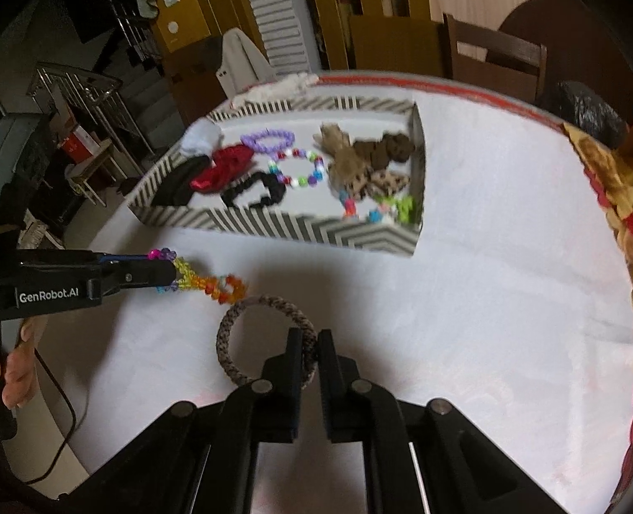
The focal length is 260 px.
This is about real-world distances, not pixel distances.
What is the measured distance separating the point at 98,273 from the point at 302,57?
1168 millimetres

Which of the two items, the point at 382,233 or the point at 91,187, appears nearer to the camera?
the point at 382,233

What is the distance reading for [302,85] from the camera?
42.1 cm

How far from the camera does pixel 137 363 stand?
0.588ft

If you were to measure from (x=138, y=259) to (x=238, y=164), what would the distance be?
17.1 centimetres

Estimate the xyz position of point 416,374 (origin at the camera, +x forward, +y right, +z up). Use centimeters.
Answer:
(14.8, 6.7, -7.7)

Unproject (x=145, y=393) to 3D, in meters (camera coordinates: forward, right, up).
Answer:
(0.162, -0.147, -0.117)

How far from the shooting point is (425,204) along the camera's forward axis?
225mm

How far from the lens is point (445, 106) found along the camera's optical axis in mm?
338

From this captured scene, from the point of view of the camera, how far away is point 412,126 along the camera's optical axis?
0.296 metres

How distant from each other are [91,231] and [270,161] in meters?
2.582

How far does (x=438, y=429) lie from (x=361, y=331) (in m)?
0.118

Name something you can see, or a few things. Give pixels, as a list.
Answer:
- rainbow bead bracelet [208, 282]
- braided ring [233, 319]

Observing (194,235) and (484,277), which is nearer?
(484,277)

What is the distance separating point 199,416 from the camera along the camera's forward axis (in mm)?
62

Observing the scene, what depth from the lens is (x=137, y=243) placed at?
26.9 cm

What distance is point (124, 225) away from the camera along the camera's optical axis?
11.85 inches

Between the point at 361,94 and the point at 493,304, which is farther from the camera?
the point at 361,94
